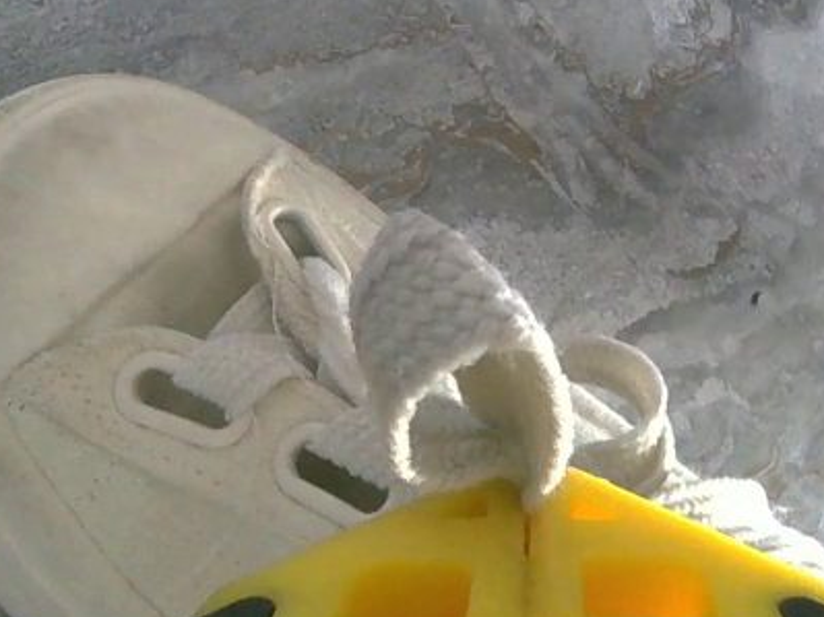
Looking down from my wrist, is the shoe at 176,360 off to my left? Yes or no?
yes
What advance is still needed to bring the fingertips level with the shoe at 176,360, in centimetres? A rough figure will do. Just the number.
4
